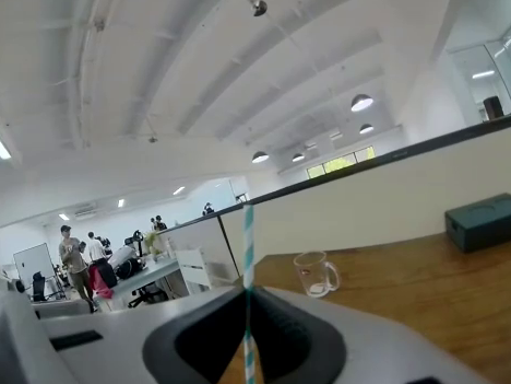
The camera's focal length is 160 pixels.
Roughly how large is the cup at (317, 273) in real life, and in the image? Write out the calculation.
True span ≈ 11.2 cm
Opposite edges: (307, 252), (327, 293)
Span in pixels = sqrt((327 - 307)^2 + (293 - 252)^2) = 46 px
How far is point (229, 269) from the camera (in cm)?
103.1
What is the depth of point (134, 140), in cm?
350.4
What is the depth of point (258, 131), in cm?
533.6
